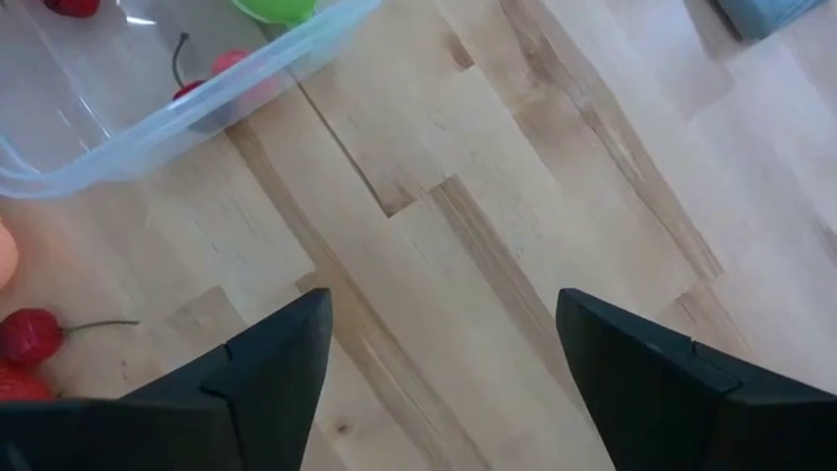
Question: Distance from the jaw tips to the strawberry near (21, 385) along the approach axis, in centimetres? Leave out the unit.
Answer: 5

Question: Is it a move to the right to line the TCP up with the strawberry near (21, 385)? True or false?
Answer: False

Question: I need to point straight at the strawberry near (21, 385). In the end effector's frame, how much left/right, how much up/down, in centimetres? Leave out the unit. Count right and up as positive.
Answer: (-18, -7)

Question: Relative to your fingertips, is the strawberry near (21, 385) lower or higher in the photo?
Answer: Lower

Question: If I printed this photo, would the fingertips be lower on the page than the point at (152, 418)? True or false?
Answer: False

